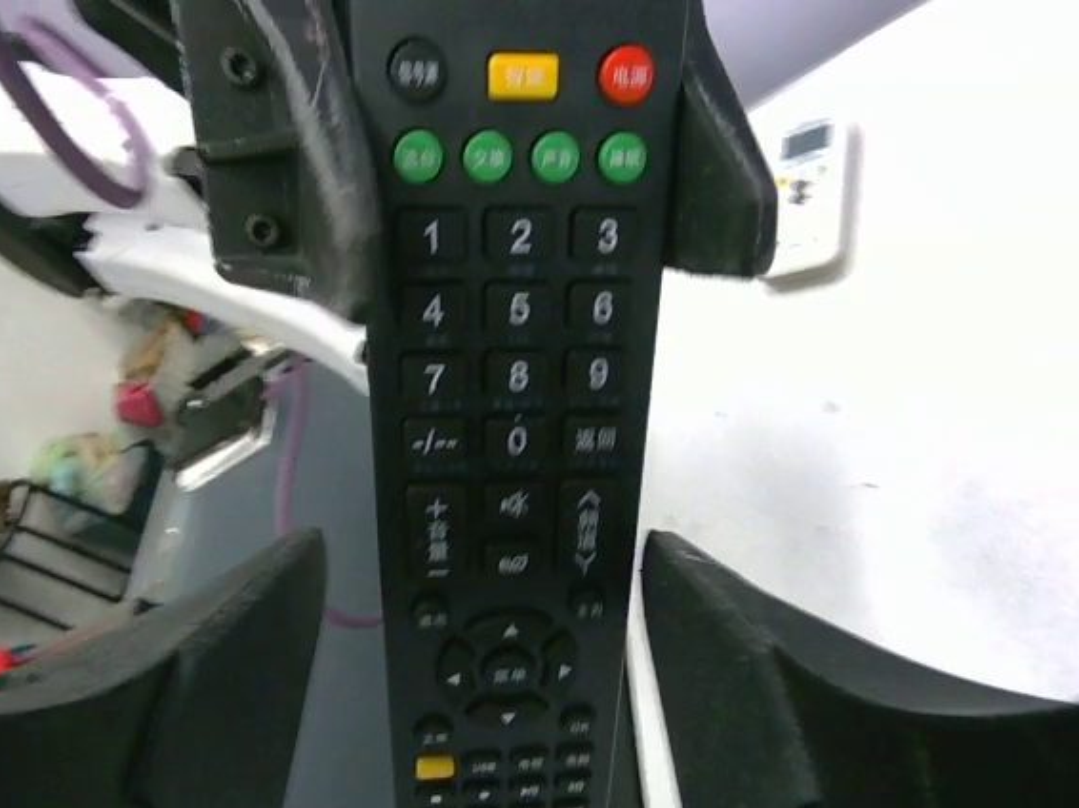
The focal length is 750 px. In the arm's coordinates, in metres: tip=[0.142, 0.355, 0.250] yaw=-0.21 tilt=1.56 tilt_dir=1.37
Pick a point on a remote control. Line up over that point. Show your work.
Remote control: pixel (509, 439)
Where the gripper would land: (480, 549)
Error right in the picture ≈ 0.023 m
Error up in the picture ≈ 0.003 m
Picture right, in the arm's axes = (cos(yaw), sin(yaw)) = (cos(-0.21), sin(-0.21)) = (0.978, -0.208)
Picture up, in the arm's axes = (-sin(yaw), cos(yaw)) = (0.208, 0.978)
Move = error right × picture right + error up × picture up = 0.023 × (0.978, -0.208) + 0.003 × (0.208, 0.978) = (0.023, -0.002) m
Target = tip + move = (0.142, 0.355) + (0.023, -0.002) = (0.165, 0.353) m
Distance to move = √(0.023² + (-0.002)²) = 0.023 m
Lined up already (within 0.02 m)? 0.023 ≥ 0.02, so no
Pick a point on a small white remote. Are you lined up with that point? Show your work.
Small white remote: pixel (814, 191)
Where the gripper would land: (480, 549)
Error right in the picture ≈ 0.087 m
Error up in the picture ≈ 0.330 m
Picture right, in the arm's axes = (cos(yaw), sin(yaw)) = (cos(-0.21), sin(-0.21)) = (0.978, -0.208)
Picture up, in the arm's axes = (-sin(yaw), cos(yaw)) = (0.208, 0.978)
Move = error right × picture right + error up × picture up = 0.087 × (0.978, -0.208) + 0.330 × (0.208, 0.978) = (0.154, 0.305) m
Target = tip + move = (0.142, 0.355) + (0.154, 0.305) = (0.296, 0.660) m
Distance to move = √(0.154² + 0.305²) = 0.342 m
Lined up (within 0.02 m)? 0.342 ≥ 0.02, so no
